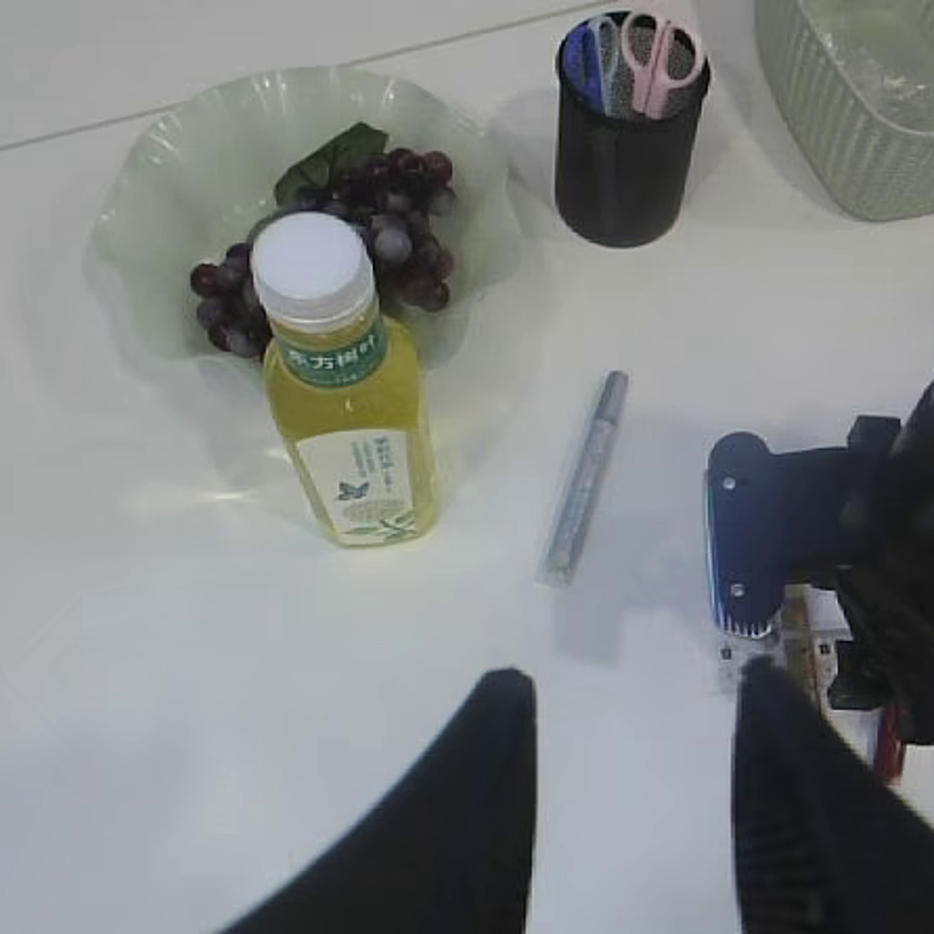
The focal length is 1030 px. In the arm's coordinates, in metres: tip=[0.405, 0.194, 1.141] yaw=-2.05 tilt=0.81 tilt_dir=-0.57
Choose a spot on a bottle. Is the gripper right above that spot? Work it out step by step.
Bottle: pixel (348, 401)
Going straight down, the gripper lands at: (545, 901)
Gap right in the picture ≈ -0.089 m
Gap up in the picture ≈ 0.174 m
Picture right, in the arm's axes = (cos(yaw), sin(yaw)) = (cos(-2.05), sin(-2.05)) = (-0.461, -0.887)
Picture up, in the arm's axes = (-sin(yaw), cos(yaw)) = (0.887, -0.461)
Move = gap right · picture right + gap up · picture up = -0.089 · (-0.461, -0.887) + 0.174 · (0.887, -0.461) = (0.195, -0.001) m
Target = tip + move = (0.405, 0.194) + (0.195, -0.001) = (0.600, 0.193) m
Length of the move = √(0.195² + (-0.001)²) = 0.195 m
Lined up (within 0.02 m)? 0.195 ≥ 0.02, so no
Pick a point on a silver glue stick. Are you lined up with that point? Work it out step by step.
Silver glue stick: pixel (581, 474)
Going straight down, the gripper lands at: (545, 901)
Gap right in the picture ≈ 0.010 m
Gap up in the picture ≈ 0.208 m
Picture right, in the arm's axes = (cos(yaw), sin(yaw)) = (cos(-2.05), sin(-2.05)) = (-0.461, -0.887)
Picture up, in the arm's axes = (-sin(yaw), cos(yaw)) = (0.887, -0.461)
Move = gap right · picture right + gap up · picture up = 0.010 · (-0.461, -0.887) + 0.208 · (0.887, -0.461) = (0.180, -0.105) m
Target = tip + move = (0.405, 0.194) + (0.180, -0.105) = (0.585, 0.089) m
Length of the move = √(0.180² + (-0.105)²) = 0.208 m
Lined up (within 0.02 m)? 0.208 ≥ 0.02, so no
